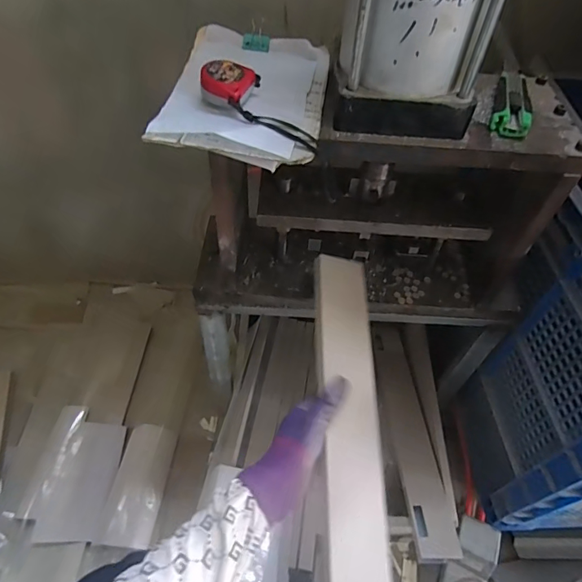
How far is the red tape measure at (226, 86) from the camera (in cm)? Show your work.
Edge pixels: (199, 83), (260, 83)
Actual size ≈ 6.1 cm
Size in the image = 260 - 199 = 61 px
Focal length ≈ 440 px
Distance = focal length * actual size / size in the image = 440 * 6.1 / 61 = 44.0 cm
